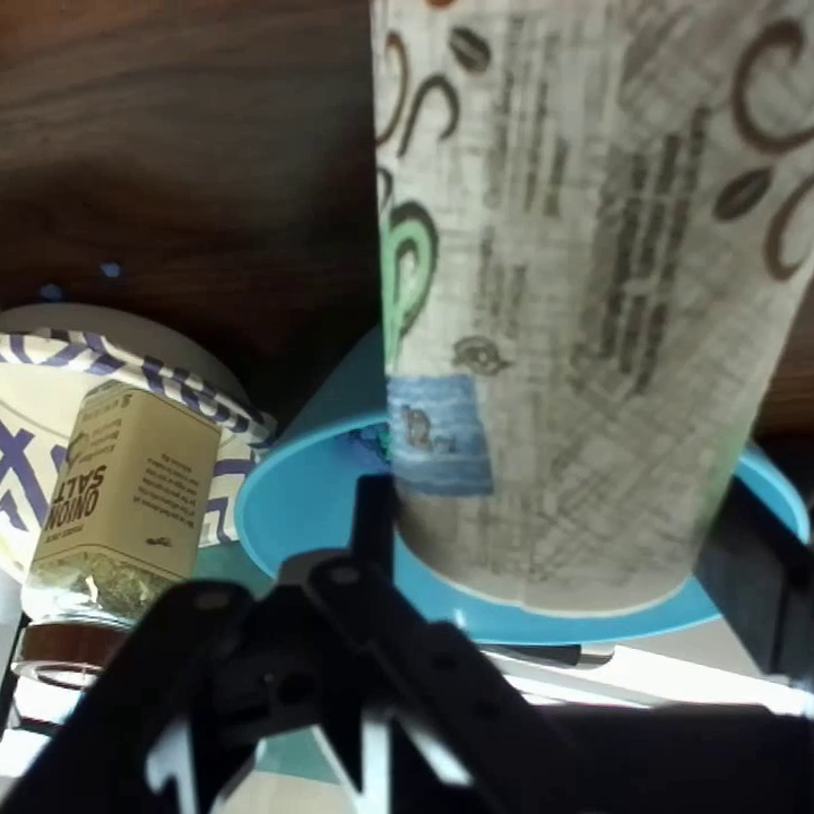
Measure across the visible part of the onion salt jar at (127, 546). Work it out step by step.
Actual span ≈ 5.2 cm
Edge pixels: (44, 521), (192, 567)
Span in pixels = √((192 − 44)² + (567 − 521)²) = 155 px
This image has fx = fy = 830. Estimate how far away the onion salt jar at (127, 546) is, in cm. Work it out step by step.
Distance = focal length × actual span ÷ span in pixels = 830 × 5.2 ÷ 155 = 27.8 cm
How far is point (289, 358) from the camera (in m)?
0.30
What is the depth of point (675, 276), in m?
0.10
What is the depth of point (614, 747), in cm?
8.9
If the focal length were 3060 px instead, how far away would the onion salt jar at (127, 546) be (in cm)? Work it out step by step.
Distance = focal length × actual span ÷ span in pixels = 3060 × 5.2 ÷ 155 = 102.7 cm
